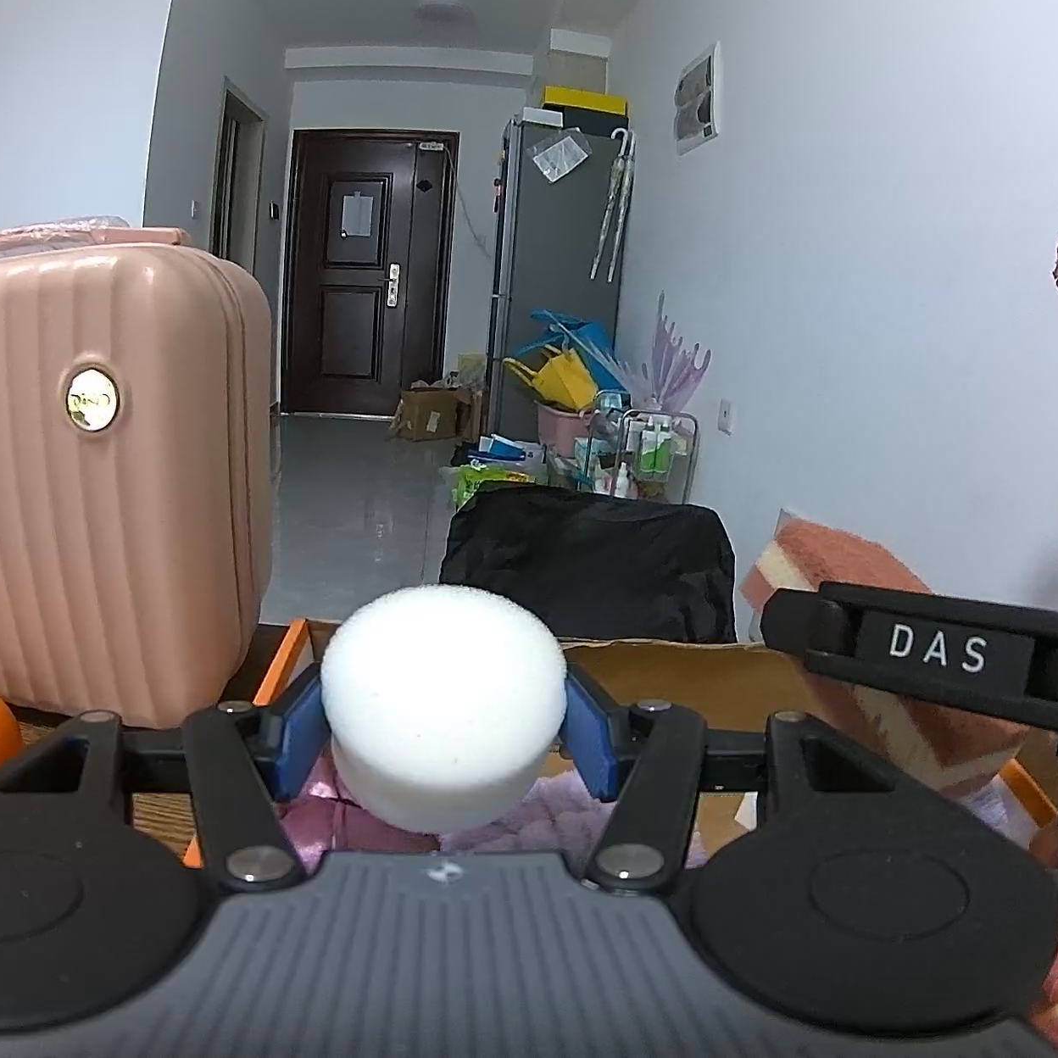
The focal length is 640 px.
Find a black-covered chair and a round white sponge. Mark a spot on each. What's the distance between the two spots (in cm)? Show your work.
Black-covered chair: pixel (592, 563), depth ≈ 106.6 cm
Round white sponge: pixel (443, 703), depth ≈ 12.6 cm
Difference across the image ≈ 24.9 cm
Depth difference = 106.6 - 12.6 = 94.0 cm
Total distance = √(difference across the image² + depth difference²) = √(24.9² + 94.0²) = 97.2 cm
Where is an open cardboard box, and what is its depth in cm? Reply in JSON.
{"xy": [672, 677], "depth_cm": 29.6}
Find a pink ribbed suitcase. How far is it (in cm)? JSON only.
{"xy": [19, 482], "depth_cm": 22.9}
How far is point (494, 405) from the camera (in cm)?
285.9
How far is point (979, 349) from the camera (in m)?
0.679
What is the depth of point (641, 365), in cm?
233.7
